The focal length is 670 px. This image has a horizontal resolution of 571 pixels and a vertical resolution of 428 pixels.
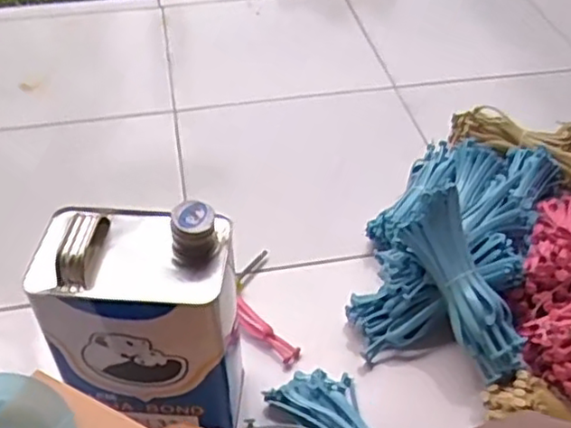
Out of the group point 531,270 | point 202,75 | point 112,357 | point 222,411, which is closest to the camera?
point 112,357

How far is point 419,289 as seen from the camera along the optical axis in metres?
0.754

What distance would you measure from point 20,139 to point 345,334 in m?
0.845

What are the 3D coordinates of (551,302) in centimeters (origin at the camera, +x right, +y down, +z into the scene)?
(30.0, 10.0, 75.0)

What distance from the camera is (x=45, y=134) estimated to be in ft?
4.261

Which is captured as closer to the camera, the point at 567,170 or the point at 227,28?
the point at 567,170

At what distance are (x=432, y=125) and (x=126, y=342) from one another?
808 millimetres

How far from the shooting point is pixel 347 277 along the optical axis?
0.861 m

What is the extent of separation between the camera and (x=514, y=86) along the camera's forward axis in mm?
1194

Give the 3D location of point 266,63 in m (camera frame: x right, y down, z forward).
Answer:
(-0.044, -0.344, 1.525)

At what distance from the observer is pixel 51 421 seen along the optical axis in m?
0.442

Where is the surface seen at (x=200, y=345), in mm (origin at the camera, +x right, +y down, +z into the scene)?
(-74, 114, 576)

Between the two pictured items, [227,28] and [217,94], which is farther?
[217,94]

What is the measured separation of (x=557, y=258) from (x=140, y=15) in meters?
1.010

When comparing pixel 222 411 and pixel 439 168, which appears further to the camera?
pixel 439 168

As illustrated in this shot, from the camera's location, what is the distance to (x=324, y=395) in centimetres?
70.6

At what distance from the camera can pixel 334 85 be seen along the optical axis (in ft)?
5.188

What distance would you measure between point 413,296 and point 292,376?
16.3cm

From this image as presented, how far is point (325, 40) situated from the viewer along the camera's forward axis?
1471mm

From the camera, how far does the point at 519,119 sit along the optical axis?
1.304 meters

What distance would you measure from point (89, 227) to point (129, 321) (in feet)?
0.289

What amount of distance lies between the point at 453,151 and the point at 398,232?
0.253 m

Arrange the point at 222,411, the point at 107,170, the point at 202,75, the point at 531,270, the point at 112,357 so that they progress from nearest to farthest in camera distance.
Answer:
the point at 112,357 < the point at 222,411 < the point at 531,270 < the point at 107,170 < the point at 202,75
